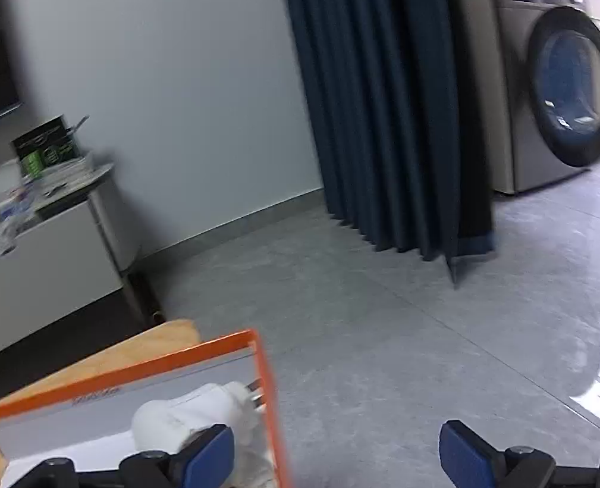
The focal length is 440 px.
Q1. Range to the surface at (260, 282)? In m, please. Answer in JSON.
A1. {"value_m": 1.273}

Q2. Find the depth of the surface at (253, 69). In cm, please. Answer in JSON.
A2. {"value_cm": 142.8}

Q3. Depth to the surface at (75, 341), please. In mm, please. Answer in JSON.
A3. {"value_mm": 1204}

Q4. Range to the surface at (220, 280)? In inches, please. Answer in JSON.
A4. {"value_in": 53.1}

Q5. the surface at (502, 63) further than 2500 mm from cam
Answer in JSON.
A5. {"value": false}

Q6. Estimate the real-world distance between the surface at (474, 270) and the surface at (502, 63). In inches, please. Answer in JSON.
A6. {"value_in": 28.2}

